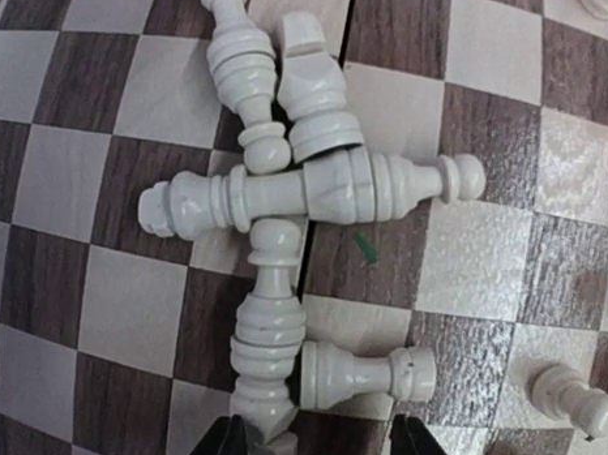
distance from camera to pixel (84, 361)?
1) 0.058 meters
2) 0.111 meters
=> 2
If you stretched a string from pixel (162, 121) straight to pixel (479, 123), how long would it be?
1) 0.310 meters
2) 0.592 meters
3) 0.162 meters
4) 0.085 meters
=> 4
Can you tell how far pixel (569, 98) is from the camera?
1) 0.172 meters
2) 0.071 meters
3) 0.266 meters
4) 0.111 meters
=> 4
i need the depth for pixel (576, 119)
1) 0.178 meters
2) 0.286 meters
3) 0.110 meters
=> 3
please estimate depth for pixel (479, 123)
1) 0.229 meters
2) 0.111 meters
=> 2
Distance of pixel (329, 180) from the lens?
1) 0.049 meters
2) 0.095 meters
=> 2
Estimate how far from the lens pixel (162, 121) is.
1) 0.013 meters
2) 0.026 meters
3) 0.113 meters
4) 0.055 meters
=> 3
